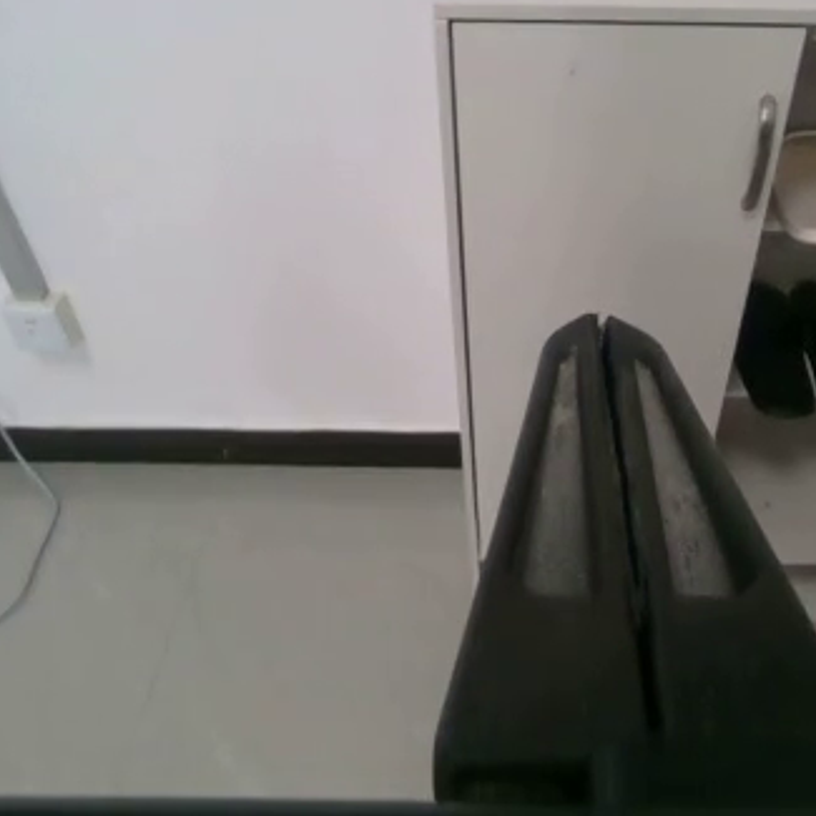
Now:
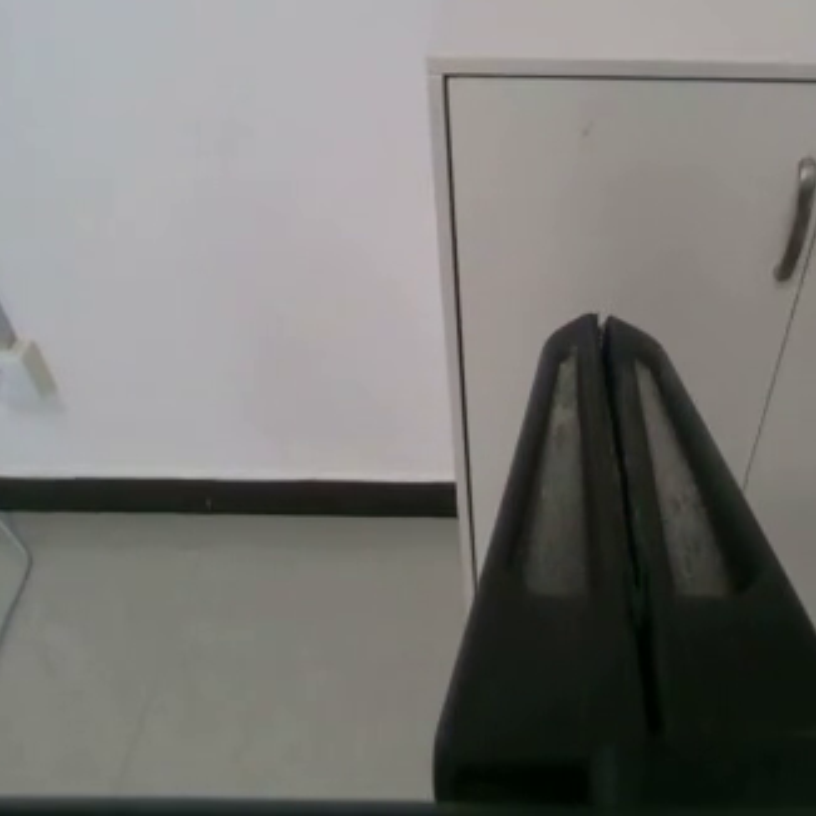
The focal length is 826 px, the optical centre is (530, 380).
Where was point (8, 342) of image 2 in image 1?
[42, 294]
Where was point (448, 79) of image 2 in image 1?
[452, 23]
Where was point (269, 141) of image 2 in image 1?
[288, 102]
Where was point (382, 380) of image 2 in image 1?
[391, 332]
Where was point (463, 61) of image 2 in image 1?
[466, 7]
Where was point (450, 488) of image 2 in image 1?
[455, 439]
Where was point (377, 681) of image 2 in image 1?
[386, 614]
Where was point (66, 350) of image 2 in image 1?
[96, 303]
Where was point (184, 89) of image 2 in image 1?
[211, 53]
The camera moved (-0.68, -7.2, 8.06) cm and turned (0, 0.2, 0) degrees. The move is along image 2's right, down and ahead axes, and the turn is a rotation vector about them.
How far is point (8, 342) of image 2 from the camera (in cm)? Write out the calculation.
Match in image 1: (42, 294)
Lens distortion: small
Corrected for the turn = (42, 294) rotated by (0, -0.2, 0) degrees = (38, 294)
Parallax in y = 294 − 342 = -48 px
Pixels from centre = 294 − 380 = -86 px
Depth = (focal length × move down − pixels from centre × move ahead) ÷ parallax = (826 × (-7.2) − (-86) × 8.06) ÷ (-48) = (-5947.2 − (-693.16)) ÷ (-48) = -5254.04 ÷ (-48) = 109.5 cm
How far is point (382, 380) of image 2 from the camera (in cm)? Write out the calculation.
Match in image 1: (391, 332)
Lens distortion: small
Corrected for the turn = (391, 332) rotated by (0, -0.2, 0) degrees = (388, 332)
Parallax in y = 332 − 380 = -48 px
Pixels from centre = 332 − 380 = -48 px
Depth = (focal length × move down − pixels from centre × move ahead) ÷ parallax = (826 × (-7.2) − (-48) × 8.06) ÷ (-48) = (-5947.2 − (-386.88)) ÷ (-48) = -5560.32 ÷ (-48) = 115.8 cm
